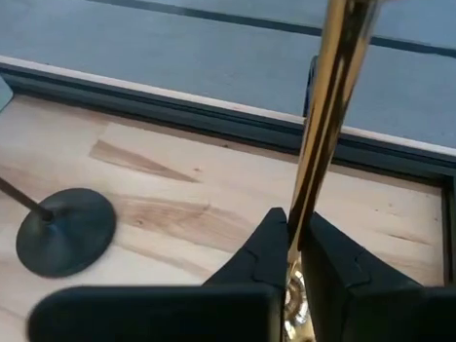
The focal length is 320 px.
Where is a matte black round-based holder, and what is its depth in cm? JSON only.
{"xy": [62, 243], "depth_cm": 22.3}
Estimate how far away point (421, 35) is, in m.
1.74
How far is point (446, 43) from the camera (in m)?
1.71
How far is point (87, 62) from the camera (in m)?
1.60
